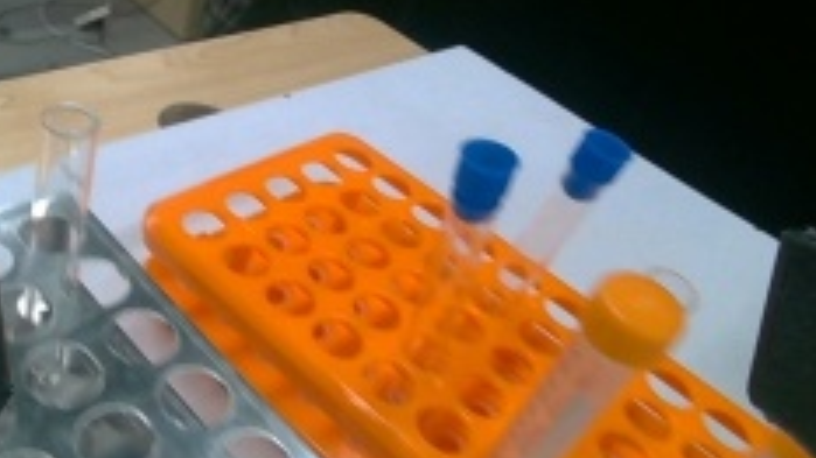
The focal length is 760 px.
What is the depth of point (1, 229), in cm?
22.0
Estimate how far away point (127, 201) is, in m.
0.359
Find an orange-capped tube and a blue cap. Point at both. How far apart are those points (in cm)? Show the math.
Orange-capped tube: pixel (635, 309), depth ≈ 16.9 cm
Blue cap: pixel (485, 162), depth ≈ 20.4 cm
Gap across the image ≈ 4.4 cm
Depth gap = 20.4 - 16.9 = 3.5 cm
Straight-line distance = sqrt(gap across the image^2 + depth gap^2) = sqrt(4.4^2 + 3.5^2) = 5.6 cm
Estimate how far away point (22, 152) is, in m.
0.399
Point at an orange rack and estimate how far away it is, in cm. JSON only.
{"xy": [288, 246], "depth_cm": 29.3}
